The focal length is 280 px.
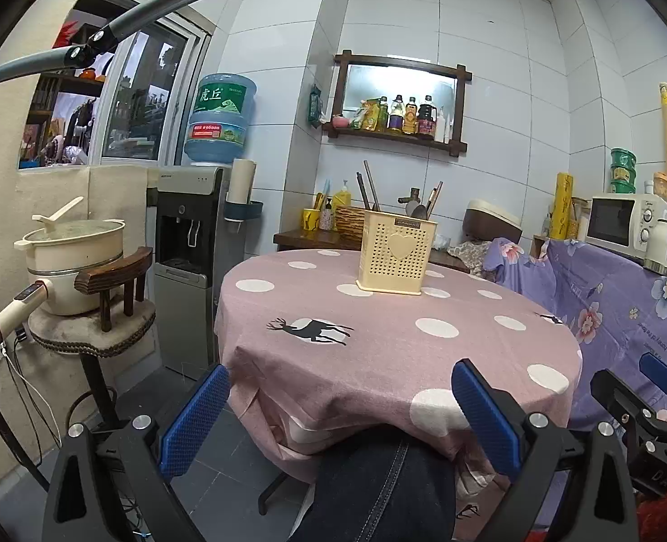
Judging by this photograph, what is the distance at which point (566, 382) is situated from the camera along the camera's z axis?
246 millimetres

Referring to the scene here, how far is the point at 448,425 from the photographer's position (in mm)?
223

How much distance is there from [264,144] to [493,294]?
3.438 feet

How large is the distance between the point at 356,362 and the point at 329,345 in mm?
44

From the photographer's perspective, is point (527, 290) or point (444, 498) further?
point (527, 290)

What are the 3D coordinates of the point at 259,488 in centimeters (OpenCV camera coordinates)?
(-24.2, 68.4, 65.7)

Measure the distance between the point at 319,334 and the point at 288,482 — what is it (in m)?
0.724

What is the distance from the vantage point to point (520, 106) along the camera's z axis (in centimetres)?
110.1

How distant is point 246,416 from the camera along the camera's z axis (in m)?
0.322

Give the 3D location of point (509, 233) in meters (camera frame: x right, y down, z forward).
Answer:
(0.803, -0.180, 1.081)

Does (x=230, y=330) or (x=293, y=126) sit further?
(x=293, y=126)

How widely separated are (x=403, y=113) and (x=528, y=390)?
137.6cm

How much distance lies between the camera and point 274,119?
106.1 centimetres

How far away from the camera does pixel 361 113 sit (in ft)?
4.139

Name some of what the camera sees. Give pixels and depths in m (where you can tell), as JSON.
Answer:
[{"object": "cream pot", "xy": [76, 261]}, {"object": "cream perforated utensil holder", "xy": [398, 257], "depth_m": 0.524}, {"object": "round table", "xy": [399, 342], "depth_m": 0.339}, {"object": "water dispenser", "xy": [191, 261]}]

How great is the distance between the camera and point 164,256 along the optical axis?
101.7 cm

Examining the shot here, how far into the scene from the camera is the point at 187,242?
0.992 meters

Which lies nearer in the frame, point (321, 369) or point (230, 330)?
point (321, 369)
